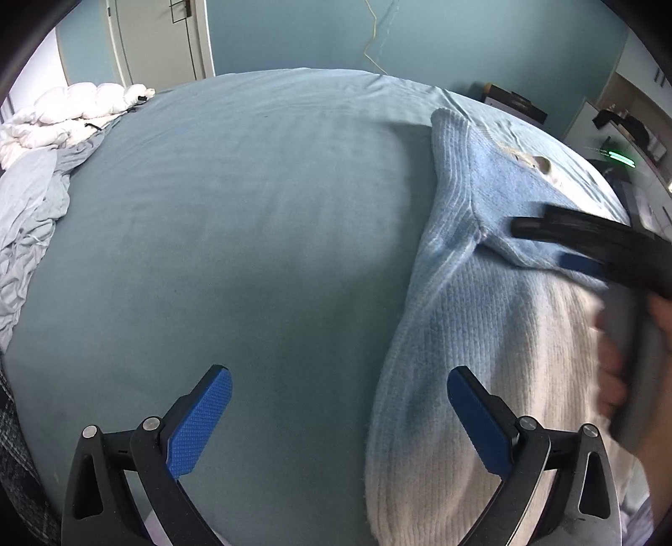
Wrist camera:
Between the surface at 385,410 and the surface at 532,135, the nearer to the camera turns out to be the surface at 385,410.
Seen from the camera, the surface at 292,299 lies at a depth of 208 millimetres.
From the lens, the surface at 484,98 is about 925 millimetres away.
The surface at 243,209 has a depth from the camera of 246 millimetres.
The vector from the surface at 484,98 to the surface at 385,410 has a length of 1533 millimetres.
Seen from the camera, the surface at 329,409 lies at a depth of 173 millimetres.
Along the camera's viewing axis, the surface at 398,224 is 253 millimetres out.
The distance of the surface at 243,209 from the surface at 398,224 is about 160 millimetres.
